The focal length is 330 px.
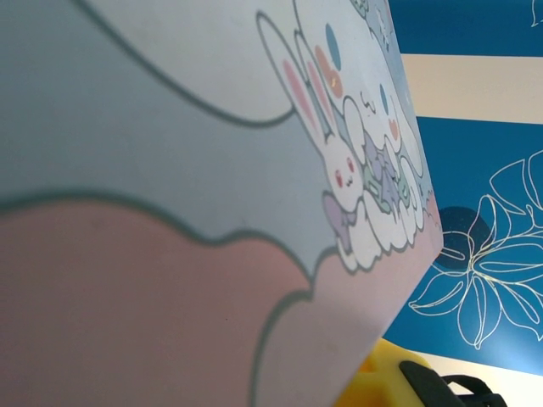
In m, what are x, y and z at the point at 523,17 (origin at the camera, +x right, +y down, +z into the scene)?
(0.423, -0.311, 0.559)

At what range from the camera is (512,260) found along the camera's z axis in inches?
22.10

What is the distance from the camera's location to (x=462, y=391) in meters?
0.237

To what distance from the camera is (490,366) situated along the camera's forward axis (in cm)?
56.6

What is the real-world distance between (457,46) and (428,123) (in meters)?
0.142

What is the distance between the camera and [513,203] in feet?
1.843

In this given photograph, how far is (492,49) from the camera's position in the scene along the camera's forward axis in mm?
569

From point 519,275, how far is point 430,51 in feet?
1.370

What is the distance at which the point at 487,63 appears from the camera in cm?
57.1

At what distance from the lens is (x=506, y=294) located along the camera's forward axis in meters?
0.563

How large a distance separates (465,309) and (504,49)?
1.484 ft

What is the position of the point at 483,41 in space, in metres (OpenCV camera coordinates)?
(0.365, -0.277, 0.572)

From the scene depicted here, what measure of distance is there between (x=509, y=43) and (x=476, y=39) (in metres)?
0.052

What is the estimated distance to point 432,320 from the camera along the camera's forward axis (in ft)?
1.935

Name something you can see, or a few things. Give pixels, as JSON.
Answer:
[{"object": "cartoon rabbit", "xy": [356, 178]}]
